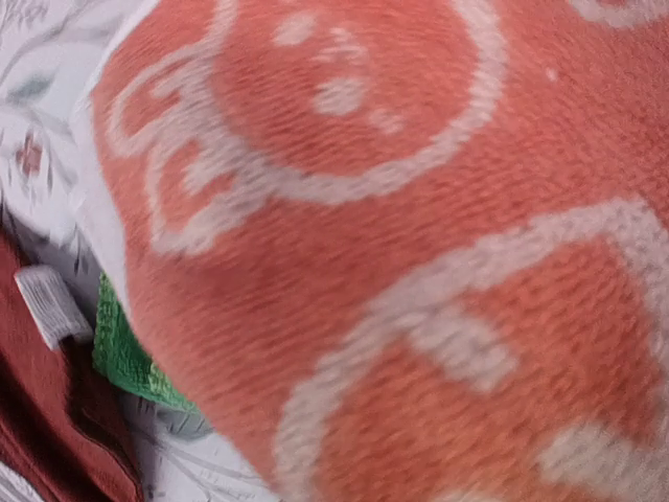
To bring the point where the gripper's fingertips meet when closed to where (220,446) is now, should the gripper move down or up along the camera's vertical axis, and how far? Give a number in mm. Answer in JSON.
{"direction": "down", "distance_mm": 17}

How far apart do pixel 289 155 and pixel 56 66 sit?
0.09 m

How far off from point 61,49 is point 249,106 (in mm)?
82

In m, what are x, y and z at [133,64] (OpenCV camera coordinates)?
(-0.043, -0.039, 0.060)

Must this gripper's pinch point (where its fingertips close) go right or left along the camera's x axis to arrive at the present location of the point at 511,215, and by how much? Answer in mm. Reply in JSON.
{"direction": "right", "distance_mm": 23}

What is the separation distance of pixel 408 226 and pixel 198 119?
3.9cm

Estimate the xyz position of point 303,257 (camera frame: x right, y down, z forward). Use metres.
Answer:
(-0.004, 0.001, 0.049)

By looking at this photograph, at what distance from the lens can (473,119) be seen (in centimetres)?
5.0

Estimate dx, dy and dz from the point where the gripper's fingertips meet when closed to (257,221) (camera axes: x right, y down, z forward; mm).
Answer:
(-13, -56, -43)

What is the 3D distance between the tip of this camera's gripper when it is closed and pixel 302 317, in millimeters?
64

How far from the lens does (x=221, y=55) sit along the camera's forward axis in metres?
0.06

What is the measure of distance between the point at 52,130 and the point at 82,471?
168 mm

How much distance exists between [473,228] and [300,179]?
0.084 ft

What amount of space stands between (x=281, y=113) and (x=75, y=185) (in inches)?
3.01

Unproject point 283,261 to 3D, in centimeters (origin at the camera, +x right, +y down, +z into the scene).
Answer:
(-0.7, 0.2, 4.9)

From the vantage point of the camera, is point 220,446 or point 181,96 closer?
point 181,96

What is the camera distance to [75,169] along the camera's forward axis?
85 millimetres

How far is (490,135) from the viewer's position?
0.05 m

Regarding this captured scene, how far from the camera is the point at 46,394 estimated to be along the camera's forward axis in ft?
0.36

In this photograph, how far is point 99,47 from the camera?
0.07 meters

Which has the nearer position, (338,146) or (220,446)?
(338,146)

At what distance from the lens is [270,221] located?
5.1cm

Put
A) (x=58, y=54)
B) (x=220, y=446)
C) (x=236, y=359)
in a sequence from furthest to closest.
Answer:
1. (x=220, y=446)
2. (x=58, y=54)
3. (x=236, y=359)

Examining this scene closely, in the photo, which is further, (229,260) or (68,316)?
(68,316)

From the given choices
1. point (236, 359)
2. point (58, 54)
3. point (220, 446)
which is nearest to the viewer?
point (236, 359)

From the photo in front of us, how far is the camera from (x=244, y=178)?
0.171 feet

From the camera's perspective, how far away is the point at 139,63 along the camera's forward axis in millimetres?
60
